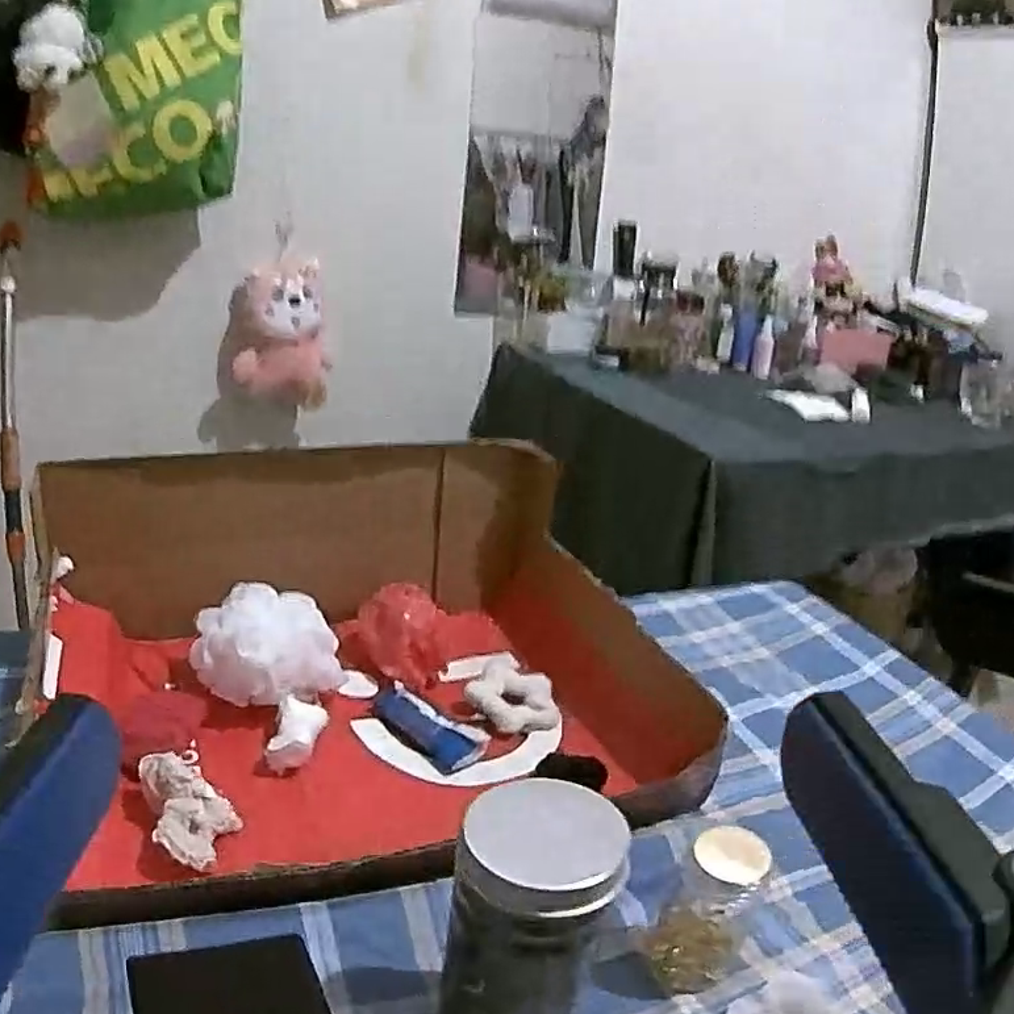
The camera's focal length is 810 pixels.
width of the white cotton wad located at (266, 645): 8.7 cm
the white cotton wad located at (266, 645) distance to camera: 45.5 cm
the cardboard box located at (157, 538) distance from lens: 52.0 cm
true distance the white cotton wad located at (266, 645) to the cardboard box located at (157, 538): 12.5 cm
